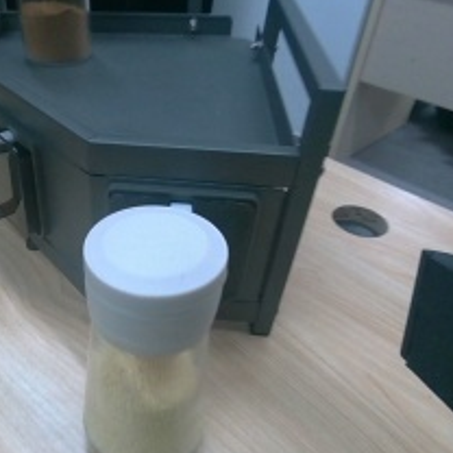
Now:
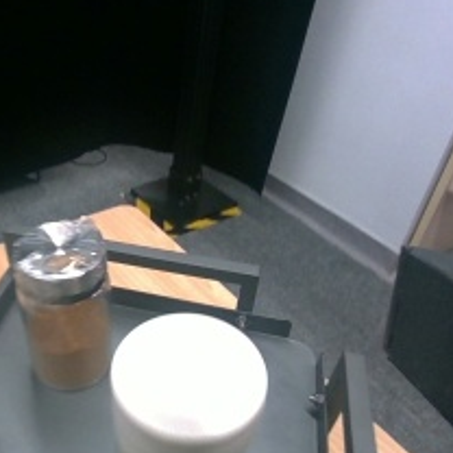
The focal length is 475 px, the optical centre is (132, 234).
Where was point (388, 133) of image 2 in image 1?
hidden
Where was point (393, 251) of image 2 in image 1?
hidden
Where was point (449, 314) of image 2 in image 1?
on the gripper
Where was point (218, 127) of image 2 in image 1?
hidden
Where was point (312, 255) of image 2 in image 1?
hidden
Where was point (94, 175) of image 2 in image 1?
hidden
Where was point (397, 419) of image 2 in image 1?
hidden
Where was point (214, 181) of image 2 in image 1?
hidden
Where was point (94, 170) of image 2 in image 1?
hidden
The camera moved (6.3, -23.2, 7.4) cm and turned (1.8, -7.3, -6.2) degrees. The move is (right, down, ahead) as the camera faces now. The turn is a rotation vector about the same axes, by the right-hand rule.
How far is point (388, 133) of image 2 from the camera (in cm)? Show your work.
In image 1: hidden, so can't triangulate
Estimated depth ~ 147.9 cm
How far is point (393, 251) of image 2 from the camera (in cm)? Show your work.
In image 1: hidden, so can't triangulate
Estimated depth ~ 159.1 cm
